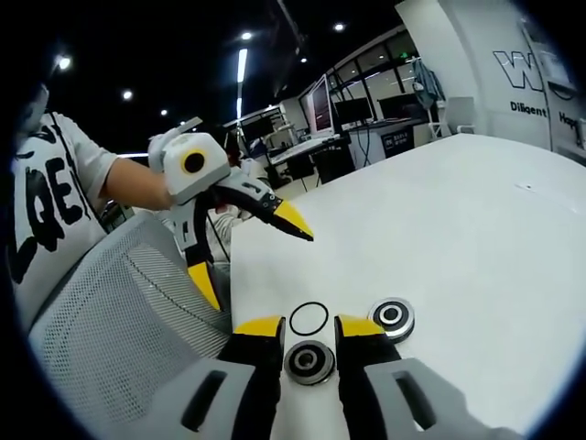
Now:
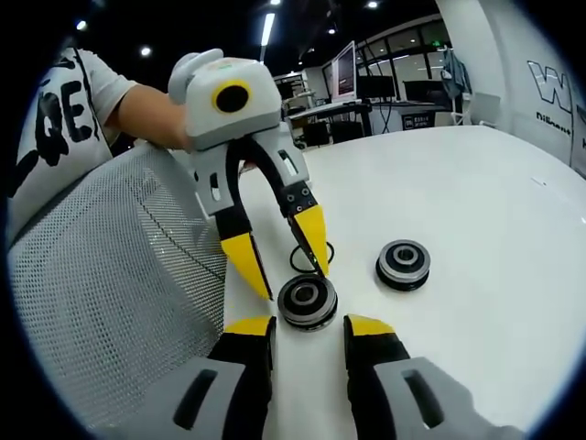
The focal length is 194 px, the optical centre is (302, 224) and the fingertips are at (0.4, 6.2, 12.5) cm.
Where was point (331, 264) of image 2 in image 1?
[326, 327]
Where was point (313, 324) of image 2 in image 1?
[315, 382]
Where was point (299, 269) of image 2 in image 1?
[298, 332]
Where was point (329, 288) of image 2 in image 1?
[326, 352]
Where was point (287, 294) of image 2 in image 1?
[291, 360]
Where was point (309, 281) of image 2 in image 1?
[309, 348]
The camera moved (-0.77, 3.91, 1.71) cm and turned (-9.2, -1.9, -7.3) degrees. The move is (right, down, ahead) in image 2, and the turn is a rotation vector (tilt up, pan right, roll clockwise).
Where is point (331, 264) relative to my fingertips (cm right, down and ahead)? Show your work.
Same point in image 1: (326, 327)
Lens distortion: too large to triangulate
Depth by eye: about 17.2 cm
Right of the camera = (x - centre x) * depth / focal length = (331 - 302) * 17.2 / 194 = 2.6 cm
Down from the camera = (y - centre y) * depth / focal length = (264 - 224) * 17.2 / 194 = 3.5 cm
From the fingertips = (right, down, depth) - fingertips = (2.6, 3.5, 17.2) - (0.4, 6.2, 12.5) = (2.2, -2.7, 4.7) cm
If I closed now, would that point be between the fingertips? no
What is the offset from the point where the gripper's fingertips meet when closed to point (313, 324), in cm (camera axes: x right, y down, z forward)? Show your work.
Same point in image 1: (315, 382)
Lens distortion: too large to triangulate
Depth by eye: about 11.7 cm
Right of the camera: about 0.7 cm
Down from the camera: about 6.6 cm
From the fingertips = (right, down, depth) - fingertips = (0.7, 6.6, 11.7) - (0.4, 6.2, 12.5) = (0.3, 0.4, -0.8) cm
If I closed now, would that point be between the fingertips? yes
